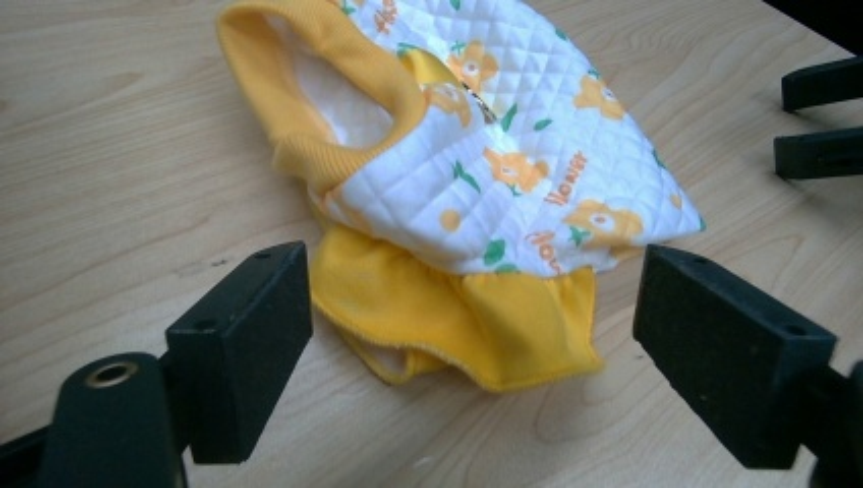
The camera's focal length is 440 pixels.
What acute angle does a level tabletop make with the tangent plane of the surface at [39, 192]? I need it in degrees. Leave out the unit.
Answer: 0
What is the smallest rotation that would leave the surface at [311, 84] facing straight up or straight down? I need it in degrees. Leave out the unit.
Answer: 25
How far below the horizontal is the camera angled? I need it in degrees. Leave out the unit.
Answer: 55
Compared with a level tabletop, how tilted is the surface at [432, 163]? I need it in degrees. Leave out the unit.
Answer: 27
